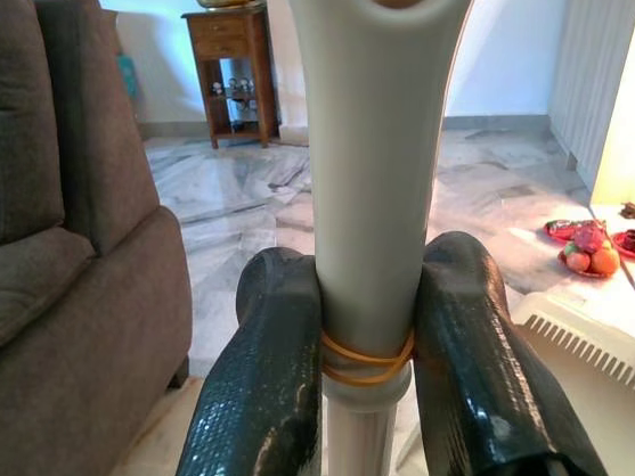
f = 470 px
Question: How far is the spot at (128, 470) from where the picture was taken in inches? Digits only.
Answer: 36.7

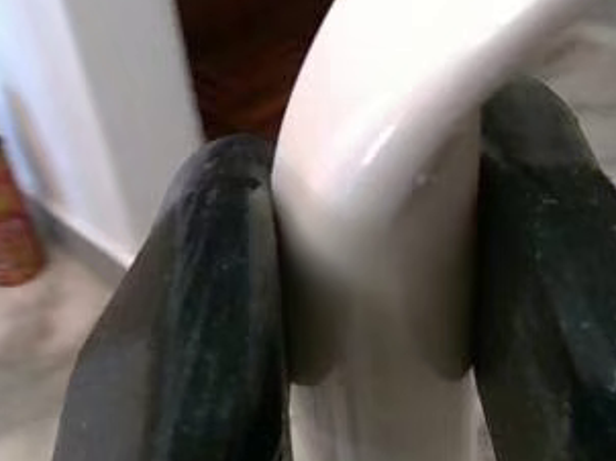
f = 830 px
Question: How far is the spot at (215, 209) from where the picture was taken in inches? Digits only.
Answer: 2.7

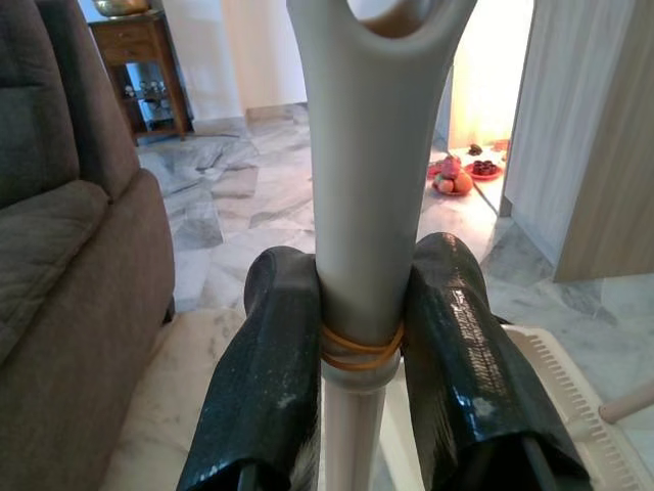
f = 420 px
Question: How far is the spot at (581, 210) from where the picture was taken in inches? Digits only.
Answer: 41.8

